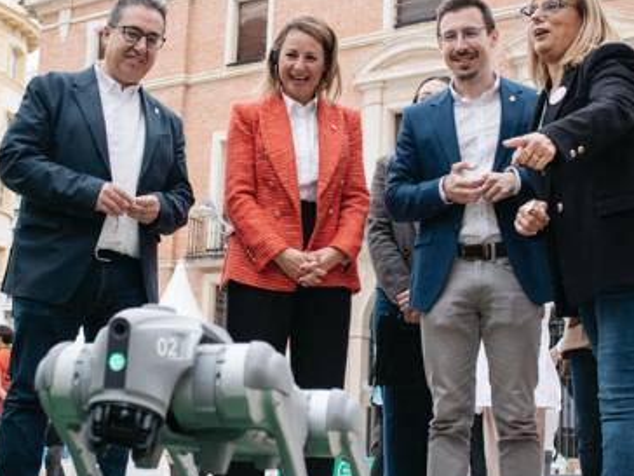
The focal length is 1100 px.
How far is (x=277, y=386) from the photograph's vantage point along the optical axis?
64.0 inches

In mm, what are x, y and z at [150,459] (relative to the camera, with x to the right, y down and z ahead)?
(-239, 317, 1578)

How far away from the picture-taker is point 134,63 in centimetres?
400

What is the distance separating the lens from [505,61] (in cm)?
1917

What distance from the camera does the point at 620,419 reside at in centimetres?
331

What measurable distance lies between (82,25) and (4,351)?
49.2 ft

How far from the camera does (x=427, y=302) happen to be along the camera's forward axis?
3.89m

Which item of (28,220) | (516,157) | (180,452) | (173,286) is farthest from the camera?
(173,286)

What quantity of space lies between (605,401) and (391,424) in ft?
3.97

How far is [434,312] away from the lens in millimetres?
3890

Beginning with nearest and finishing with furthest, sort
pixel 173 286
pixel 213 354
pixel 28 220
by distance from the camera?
pixel 213 354 → pixel 28 220 → pixel 173 286

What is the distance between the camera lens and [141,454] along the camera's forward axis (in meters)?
1.58

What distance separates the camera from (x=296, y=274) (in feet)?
12.1

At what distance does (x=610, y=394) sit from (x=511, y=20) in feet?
55.5

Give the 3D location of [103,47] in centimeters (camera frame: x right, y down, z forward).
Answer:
(-80, -71, 409)

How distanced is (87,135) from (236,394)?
8.16 ft

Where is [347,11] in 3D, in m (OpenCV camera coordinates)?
(0.58, -4.37, 21.28)

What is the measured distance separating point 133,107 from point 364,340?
16044 mm

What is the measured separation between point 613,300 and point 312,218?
3.62 ft

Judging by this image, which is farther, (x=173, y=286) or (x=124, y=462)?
(x=173, y=286)

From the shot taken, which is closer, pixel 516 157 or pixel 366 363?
pixel 516 157

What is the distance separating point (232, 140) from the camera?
403 centimetres

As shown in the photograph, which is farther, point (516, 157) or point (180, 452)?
point (516, 157)
